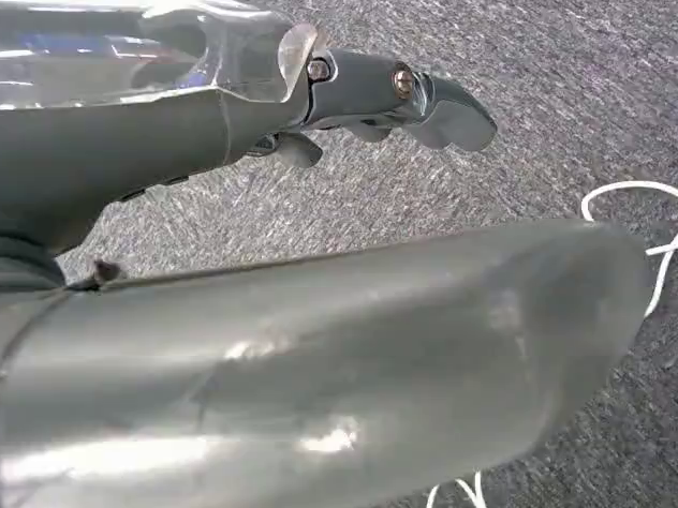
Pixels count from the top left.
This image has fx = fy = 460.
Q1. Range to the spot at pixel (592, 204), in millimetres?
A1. approx. 594 millimetres

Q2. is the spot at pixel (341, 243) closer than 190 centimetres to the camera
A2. yes

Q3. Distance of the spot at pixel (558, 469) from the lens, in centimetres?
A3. approx. 61 centimetres

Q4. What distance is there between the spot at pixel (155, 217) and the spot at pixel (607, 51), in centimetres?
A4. approx. 89 centimetres

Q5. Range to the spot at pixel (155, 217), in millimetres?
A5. approx. 1014 millimetres

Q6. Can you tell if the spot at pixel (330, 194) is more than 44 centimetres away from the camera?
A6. yes

